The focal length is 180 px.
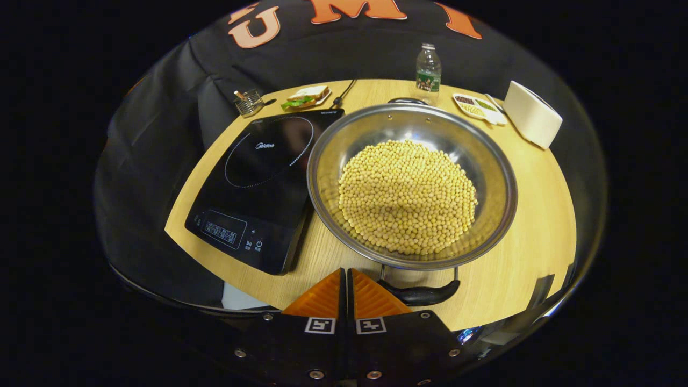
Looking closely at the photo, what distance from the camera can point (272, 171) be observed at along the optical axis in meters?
0.250

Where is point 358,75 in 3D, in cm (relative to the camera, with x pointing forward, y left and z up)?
(53.7, -5.6, 57.0)

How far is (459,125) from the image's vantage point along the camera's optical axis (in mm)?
209

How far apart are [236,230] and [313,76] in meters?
0.756

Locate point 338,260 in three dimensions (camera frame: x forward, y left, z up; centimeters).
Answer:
(21.3, 0.9, -9.5)

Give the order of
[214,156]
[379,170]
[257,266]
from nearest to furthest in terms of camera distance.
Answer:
[257,266] < [379,170] < [214,156]

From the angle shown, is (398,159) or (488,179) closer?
(488,179)

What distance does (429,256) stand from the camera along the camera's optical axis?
0.563 feet

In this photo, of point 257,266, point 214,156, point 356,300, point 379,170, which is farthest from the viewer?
point 214,156

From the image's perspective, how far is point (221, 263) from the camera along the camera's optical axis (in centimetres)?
23.2

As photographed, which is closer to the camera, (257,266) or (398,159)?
(257,266)

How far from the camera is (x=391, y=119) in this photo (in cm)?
26.0

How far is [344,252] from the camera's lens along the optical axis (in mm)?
219

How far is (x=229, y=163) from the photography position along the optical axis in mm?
290

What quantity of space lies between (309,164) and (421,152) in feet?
0.603

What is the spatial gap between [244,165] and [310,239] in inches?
7.68

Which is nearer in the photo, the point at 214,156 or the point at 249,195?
the point at 249,195

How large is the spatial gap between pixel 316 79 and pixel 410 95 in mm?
437

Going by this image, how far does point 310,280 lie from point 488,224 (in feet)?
0.794

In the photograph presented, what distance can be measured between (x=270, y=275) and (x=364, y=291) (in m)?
0.176

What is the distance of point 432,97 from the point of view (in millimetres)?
332

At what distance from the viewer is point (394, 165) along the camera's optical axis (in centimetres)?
25.4

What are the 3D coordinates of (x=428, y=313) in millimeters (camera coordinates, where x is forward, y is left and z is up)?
(62, -43, -68)
